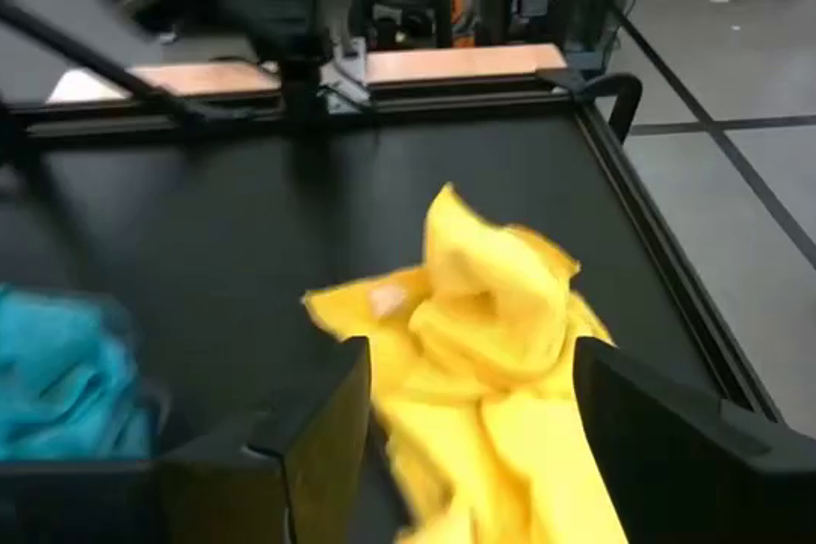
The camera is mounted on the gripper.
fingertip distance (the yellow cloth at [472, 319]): 19.1 cm
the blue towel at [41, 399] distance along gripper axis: 15.9 cm
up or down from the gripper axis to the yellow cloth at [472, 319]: down
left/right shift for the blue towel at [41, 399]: 25.1 cm left
